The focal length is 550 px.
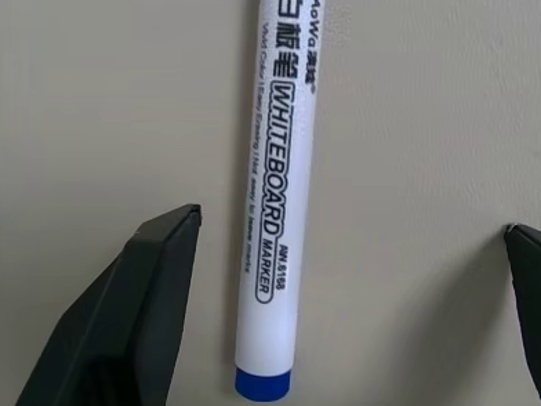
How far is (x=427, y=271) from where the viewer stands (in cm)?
13.0

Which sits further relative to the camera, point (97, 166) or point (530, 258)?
point (97, 166)

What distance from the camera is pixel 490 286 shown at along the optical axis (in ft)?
0.420

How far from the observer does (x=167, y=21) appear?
0.126 metres

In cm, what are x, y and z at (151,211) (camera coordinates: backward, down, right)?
(-13.8, 0.2, -3.0)

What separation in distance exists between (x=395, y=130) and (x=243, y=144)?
0.036m

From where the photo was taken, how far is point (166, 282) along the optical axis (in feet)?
0.334

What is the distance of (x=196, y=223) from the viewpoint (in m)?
0.130

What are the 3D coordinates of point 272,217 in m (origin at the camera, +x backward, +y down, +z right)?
(-0.122, 0.003, 0.001)

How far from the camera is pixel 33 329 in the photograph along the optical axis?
0.496 feet

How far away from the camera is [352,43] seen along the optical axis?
120 millimetres

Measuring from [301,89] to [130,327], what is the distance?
0.060 metres

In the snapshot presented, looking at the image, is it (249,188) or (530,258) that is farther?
(249,188)

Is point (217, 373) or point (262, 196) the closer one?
point (262, 196)

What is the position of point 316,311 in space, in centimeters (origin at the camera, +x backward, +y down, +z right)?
(-13.7, 2.7, 1.2)

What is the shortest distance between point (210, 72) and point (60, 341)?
7.0cm

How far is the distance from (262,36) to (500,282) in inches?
3.14

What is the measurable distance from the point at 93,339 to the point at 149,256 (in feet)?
0.069

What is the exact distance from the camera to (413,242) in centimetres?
12.9

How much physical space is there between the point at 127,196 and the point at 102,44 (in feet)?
0.120

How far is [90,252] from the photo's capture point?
0.143 m
